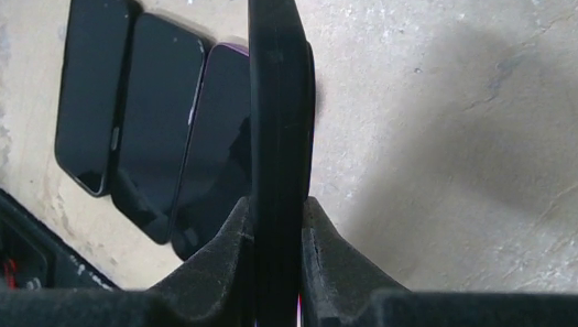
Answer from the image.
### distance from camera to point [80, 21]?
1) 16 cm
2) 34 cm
2)

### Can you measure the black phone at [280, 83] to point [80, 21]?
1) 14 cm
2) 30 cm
2)

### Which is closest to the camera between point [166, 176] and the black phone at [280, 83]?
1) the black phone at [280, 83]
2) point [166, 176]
1)

